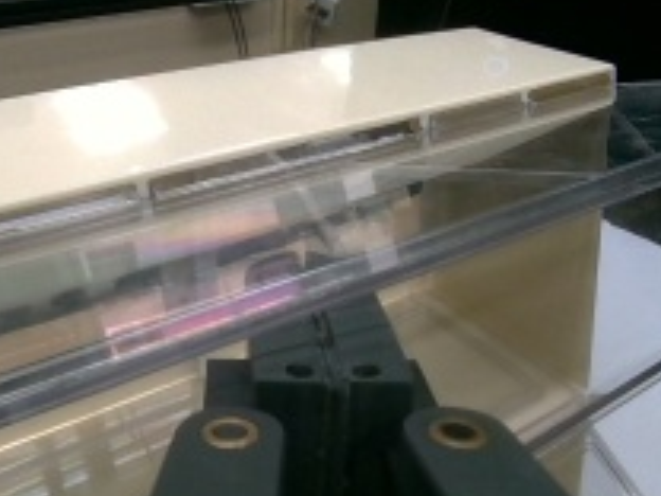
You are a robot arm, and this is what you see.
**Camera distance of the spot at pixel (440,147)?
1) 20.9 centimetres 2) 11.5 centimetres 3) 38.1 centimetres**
1) 20.9 centimetres

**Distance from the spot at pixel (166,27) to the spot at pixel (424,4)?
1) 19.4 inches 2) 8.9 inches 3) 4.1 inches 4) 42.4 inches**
1) 19.4 inches

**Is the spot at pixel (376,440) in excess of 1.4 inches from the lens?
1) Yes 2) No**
1) Yes

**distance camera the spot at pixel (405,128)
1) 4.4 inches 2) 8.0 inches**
2) 8.0 inches

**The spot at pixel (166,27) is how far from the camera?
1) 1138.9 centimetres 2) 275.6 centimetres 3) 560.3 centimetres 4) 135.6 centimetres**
4) 135.6 centimetres

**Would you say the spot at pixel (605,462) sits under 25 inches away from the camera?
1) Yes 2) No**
1) Yes

